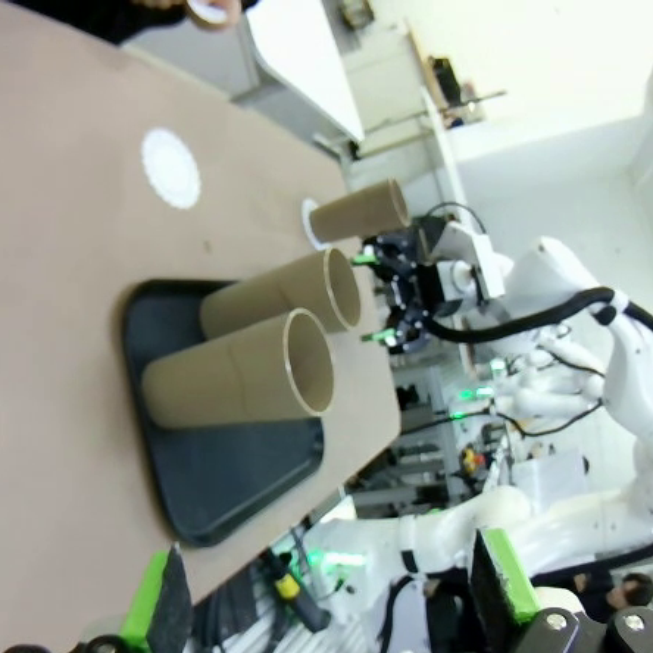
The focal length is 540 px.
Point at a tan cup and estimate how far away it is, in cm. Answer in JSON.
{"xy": [266, 371], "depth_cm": 39.1}
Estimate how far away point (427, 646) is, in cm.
233.0
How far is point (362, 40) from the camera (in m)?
4.860
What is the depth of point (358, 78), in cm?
415.8
